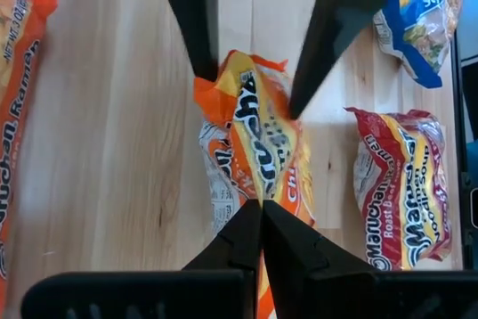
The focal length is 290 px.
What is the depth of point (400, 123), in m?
0.205
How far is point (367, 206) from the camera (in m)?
0.203
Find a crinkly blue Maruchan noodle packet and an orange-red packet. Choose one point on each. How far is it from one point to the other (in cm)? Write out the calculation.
Crinkly blue Maruchan noodle packet: pixel (414, 22), depth ≈ 23.9 cm
Orange-red packet: pixel (255, 151), depth ≈ 10.4 cm
Offset in the image plane ≈ 18.3 cm
Depth offset = 23.9 - 10.4 = 13.5 cm
Distance = √(offset in the image plane² + depth offset²) = √(18.3² + 13.5²) = 22.7 cm
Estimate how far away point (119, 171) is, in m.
0.159
